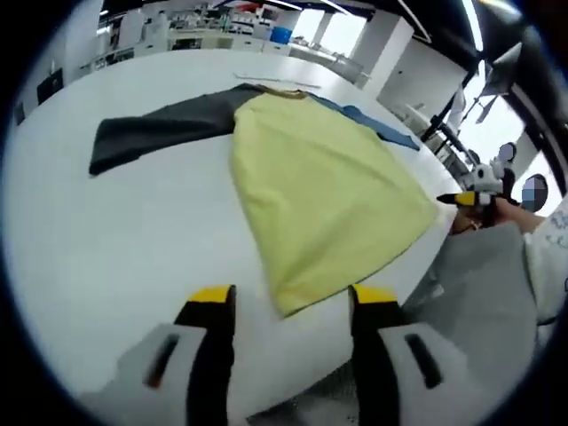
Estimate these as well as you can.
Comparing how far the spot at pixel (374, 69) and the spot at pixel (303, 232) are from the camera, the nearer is the spot at pixel (303, 232).
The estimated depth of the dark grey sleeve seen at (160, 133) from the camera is 7.8 inches.
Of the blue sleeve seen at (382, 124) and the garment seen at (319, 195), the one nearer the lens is the garment.
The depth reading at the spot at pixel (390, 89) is 144.8 inches.
